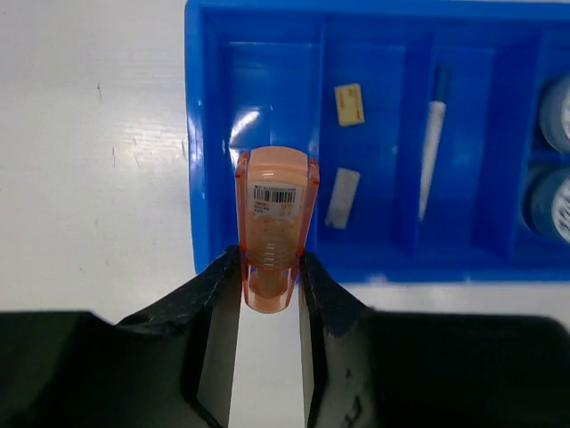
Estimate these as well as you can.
<question>Give me the depth of the point at [127, 31]. Use cm.</question>
<answer>The camera sees the point at [127, 31] at a depth of 29.3 centimetres.</answer>
<question>From the camera, how far is the point at [8, 325]? Use cm.</question>
<answer>The camera depth at the point at [8, 325] is 3.2 centimetres.</answer>
<question>Need depth of the point at [109, 107] from the camera. Use cm.</question>
<answer>The picture puts the point at [109, 107] at a depth of 30.6 centimetres.</answer>
<question>What's the distance from my viewpoint to the point at [502, 105]? Use cm.</question>
<answer>The point at [502, 105] sits 29.7 centimetres from the camera.</answer>
<question>If I drew a straight line from the point at [235, 131] to the point at [71, 102], how long would it be? Use cm.</question>
<answer>Between the point at [235, 131] and the point at [71, 102], the distance is 14.5 centimetres.</answer>
<question>What distance separates the point at [293, 63] from the point at [109, 107]? Use cm.</question>
<answer>As the crow flies, the point at [293, 63] to the point at [109, 107] is 16.5 centimetres.</answer>
<question>From this vantage point, how far off is the point at [71, 102]? Use cm.</question>
<answer>The point at [71, 102] has a depth from the camera of 30.3 centimetres.</answer>
<question>Depth of the point at [235, 131] from the viewer? Use cm.</question>
<answer>The distance between the lens and the point at [235, 131] is 31.2 centimetres.</answer>
